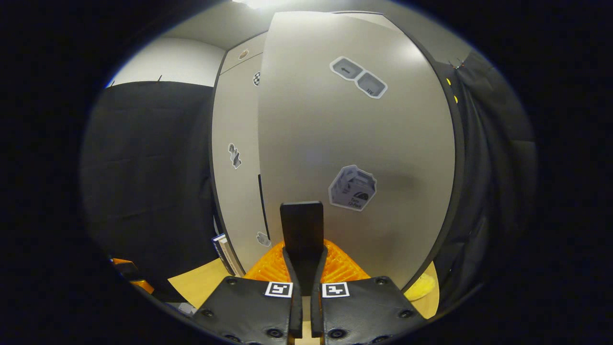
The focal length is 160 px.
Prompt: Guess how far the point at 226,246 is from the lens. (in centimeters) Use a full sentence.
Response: The point at 226,246 has a depth from the camera of 30.5 centimeters.

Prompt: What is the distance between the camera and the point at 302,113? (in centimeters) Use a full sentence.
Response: The point at 302,113 lies at roughly 13.0 centimeters from the camera.

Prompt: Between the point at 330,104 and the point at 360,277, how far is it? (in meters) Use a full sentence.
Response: A straight line from the point at 360,277 to the point at 330,104 would be 0.152 meters long.

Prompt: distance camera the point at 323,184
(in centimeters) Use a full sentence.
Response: Relative to the camera, the point at 323,184 sits at a depth of 13.7 centimeters.

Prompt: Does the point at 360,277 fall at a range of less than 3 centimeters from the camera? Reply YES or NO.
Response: NO

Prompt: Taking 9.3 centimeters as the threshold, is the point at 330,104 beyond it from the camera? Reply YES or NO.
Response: YES

